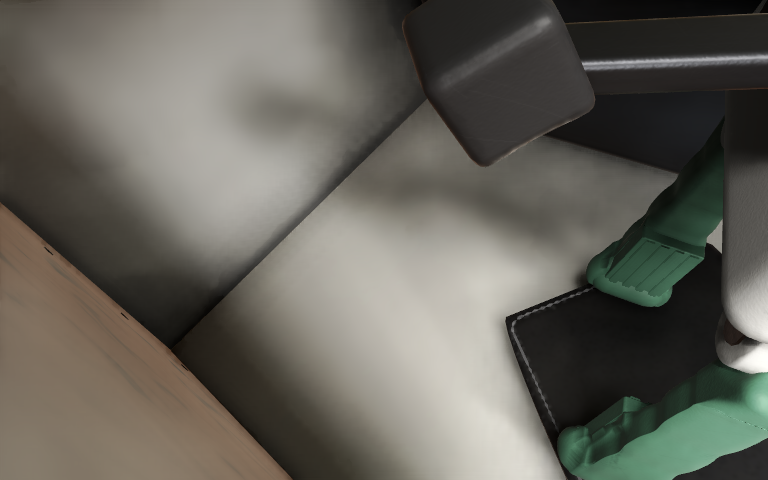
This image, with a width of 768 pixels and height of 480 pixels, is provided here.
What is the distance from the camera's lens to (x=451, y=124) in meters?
0.104

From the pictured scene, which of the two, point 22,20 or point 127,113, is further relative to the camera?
point 127,113

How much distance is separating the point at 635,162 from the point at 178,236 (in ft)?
0.791

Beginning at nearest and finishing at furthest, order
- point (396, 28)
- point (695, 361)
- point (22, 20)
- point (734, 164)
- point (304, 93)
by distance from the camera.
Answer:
point (734, 164) < point (695, 361) < point (22, 20) < point (304, 93) < point (396, 28)

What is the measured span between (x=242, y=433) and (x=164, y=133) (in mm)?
151

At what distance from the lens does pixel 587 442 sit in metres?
0.190

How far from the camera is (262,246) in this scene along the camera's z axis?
37.4 centimetres

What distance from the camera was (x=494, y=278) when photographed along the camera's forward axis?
0.297 metres

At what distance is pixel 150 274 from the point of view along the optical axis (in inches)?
12.97

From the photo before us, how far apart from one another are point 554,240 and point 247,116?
174 millimetres

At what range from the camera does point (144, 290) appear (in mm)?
330

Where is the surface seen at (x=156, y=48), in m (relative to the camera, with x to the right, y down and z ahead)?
(-0.106, -0.090, 0.290)

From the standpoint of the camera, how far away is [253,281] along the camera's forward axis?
14.01 inches

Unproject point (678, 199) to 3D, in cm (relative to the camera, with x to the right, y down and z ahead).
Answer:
(9.3, -1.3, 19.6)

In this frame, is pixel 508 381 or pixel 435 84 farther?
pixel 508 381

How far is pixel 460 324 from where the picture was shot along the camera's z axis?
287mm

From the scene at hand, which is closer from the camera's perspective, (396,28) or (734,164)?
(734,164)

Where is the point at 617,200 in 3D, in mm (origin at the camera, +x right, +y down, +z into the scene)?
(113, -19, 301)

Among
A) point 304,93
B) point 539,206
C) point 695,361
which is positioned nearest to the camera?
point 695,361

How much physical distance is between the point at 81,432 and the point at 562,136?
0.302 metres

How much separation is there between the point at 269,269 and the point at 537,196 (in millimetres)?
155

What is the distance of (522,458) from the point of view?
237 millimetres

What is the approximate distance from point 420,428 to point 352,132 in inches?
7.85
